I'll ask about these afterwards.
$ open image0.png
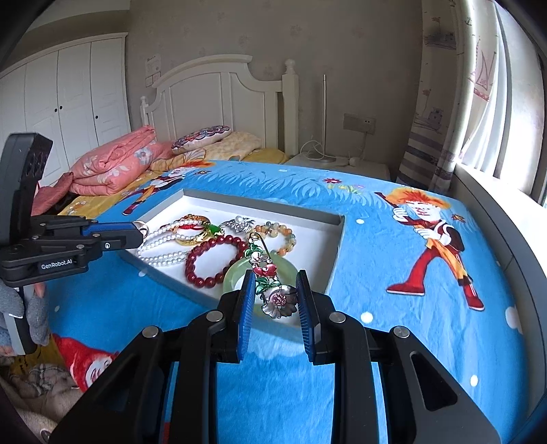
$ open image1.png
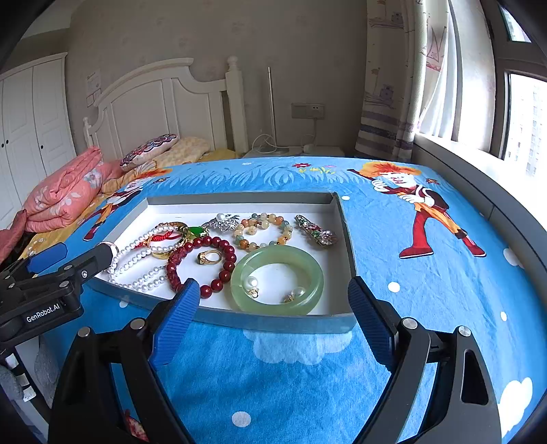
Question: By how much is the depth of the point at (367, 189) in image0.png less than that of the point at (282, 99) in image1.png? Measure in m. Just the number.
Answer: 0.584

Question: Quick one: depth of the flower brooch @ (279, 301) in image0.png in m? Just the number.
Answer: 0.125

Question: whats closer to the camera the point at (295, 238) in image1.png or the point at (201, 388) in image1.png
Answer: point at (201, 388) in image1.png

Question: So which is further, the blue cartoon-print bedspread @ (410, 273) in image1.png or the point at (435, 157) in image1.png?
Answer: point at (435, 157) in image1.png

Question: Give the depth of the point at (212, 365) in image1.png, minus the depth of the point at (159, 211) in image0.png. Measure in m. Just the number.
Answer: -0.199

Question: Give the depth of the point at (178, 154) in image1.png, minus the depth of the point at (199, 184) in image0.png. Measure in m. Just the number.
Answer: 0.495

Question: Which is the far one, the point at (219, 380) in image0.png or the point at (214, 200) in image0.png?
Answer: point at (214, 200) in image0.png

